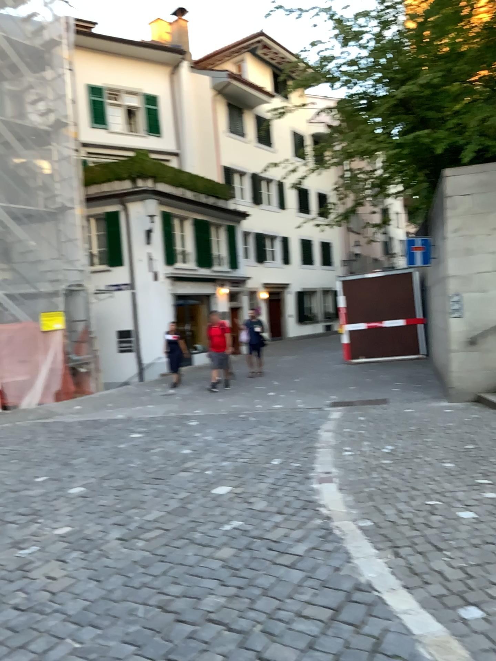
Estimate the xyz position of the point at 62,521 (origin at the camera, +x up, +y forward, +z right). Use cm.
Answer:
(-148, 411, -137)

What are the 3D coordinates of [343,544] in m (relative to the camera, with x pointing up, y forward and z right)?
(-1.37, 3.40, 0.60)

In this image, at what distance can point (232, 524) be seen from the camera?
387 centimetres

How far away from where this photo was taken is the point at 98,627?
2.63 metres

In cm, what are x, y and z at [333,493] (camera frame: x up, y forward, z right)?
(-135, 439, 69)

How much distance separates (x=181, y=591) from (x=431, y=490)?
7.10 feet

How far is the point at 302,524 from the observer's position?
12.5ft

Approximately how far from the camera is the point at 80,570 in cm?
325

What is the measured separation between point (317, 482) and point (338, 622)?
213cm

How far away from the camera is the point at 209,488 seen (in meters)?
4.74

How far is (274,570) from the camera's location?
3.11 metres

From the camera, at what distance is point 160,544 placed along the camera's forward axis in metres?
3.57

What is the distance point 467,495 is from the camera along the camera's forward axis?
4004mm

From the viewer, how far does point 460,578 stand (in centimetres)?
283
